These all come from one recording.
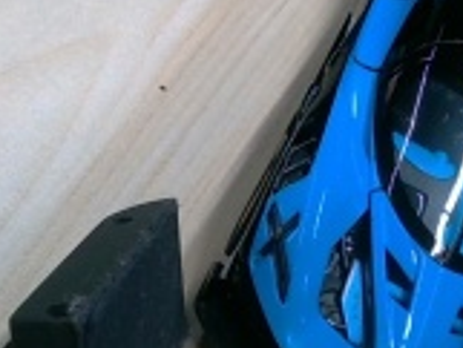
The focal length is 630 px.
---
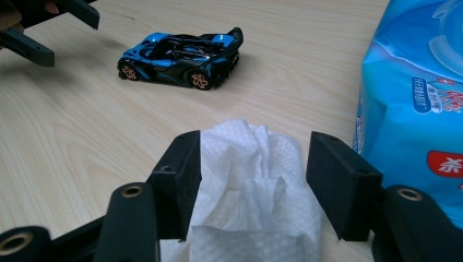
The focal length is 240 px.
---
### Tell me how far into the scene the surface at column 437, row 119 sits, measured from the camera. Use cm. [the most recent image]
9.5 centimeters.

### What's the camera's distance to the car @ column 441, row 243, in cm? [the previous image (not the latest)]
10.1 centimeters.

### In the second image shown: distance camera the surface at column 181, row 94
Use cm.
23.5 centimeters.

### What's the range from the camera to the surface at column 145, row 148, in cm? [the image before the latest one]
13.2 centimeters.

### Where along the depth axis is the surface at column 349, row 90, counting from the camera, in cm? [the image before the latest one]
11.3 centimeters.

